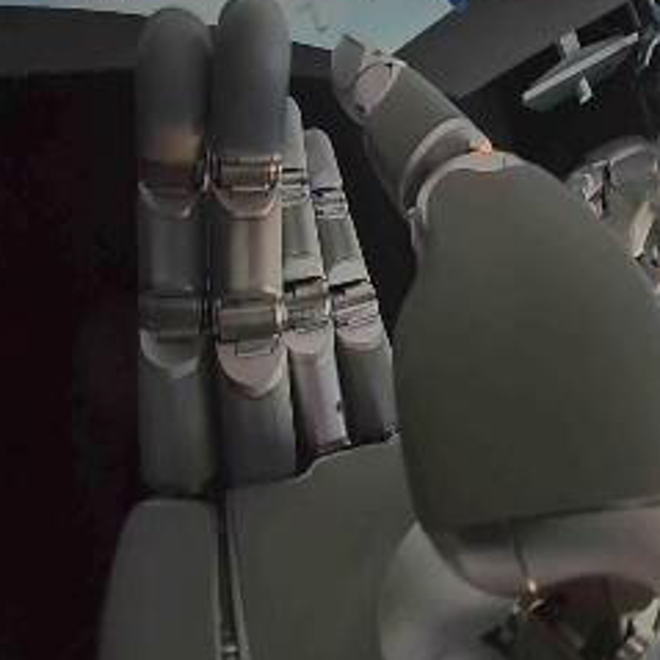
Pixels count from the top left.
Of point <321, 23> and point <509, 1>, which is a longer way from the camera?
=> That would be point <509, 1>.
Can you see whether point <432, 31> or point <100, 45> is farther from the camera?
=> Looks like point <432, 31>.
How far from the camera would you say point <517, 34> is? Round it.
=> Roughly 42 centimetres from the viewpoint.
